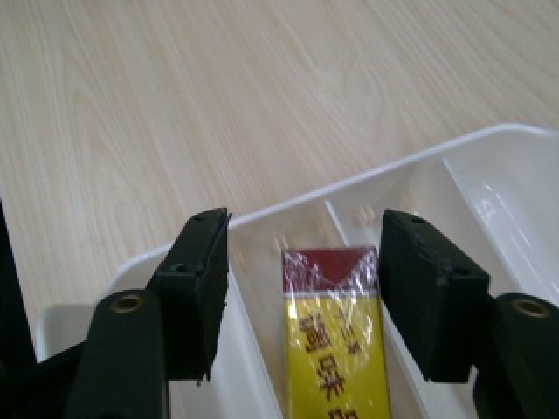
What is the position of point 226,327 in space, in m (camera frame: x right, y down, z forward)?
(-0.029, 0.065, 0.208)

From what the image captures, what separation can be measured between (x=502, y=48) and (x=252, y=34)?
0.17 m

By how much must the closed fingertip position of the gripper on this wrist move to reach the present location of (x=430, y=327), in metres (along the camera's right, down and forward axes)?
(0.025, 0.017, -0.037)

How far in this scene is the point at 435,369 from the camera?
76mm

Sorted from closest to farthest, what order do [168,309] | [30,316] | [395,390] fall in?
[168,309], [395,390], [30,316]

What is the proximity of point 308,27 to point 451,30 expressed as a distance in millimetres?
100

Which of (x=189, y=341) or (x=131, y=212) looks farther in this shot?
(x=131, y=212)

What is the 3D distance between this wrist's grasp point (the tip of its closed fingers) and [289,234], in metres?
0.11

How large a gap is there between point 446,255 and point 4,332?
36.2 centimetres

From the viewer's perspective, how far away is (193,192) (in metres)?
0.24

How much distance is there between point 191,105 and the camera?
25.9 centimetres

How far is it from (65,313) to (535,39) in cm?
32.3

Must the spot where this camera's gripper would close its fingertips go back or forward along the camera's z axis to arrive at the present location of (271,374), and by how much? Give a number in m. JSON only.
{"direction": "forward", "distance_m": 0.087}

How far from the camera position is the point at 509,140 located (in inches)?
7.49

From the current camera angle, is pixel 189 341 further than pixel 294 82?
No

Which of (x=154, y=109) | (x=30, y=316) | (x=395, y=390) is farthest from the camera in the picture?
(x=154, y=109)

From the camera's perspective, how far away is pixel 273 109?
0.25 m

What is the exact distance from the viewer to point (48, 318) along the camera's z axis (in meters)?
0.13

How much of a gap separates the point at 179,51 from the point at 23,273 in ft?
0.60

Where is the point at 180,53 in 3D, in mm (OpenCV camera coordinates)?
(-72, -114, 274)

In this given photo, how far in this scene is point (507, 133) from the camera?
18.5 centimetres

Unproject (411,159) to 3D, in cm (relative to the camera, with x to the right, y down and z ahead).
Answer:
(6.2, -2.4, 18.2)

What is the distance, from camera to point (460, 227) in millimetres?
216

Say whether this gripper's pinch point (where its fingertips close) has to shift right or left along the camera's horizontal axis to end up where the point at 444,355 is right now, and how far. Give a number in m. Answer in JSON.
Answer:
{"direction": "right", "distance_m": 0.027}

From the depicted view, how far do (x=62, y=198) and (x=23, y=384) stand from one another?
21.0 cm

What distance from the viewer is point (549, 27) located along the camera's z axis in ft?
0.88

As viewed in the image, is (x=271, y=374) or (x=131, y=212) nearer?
(x=271, y=374)
